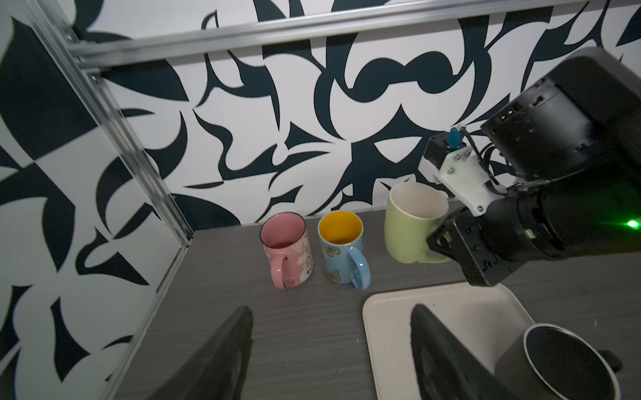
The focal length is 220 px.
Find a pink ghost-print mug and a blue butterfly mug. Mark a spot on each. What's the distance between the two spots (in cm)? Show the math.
Pink ghost-print mug: pixel (283, 231), depth ~ 46.0 cm
Blue butterfly mug: pixel (346, 265), depth ~ 41.0 cm
Difference across the image ~ 13.4 cm
Depth difference = 46.0 - 41.0 = 5.0 cm
Straight-line distance = sqrt(difference across the image**2 + depth difference**2) = sqrt(13.4**2 + 5.0**2) = 14.3 cm
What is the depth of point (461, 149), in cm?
23.8
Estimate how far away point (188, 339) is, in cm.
39.9
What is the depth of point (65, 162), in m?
0.379
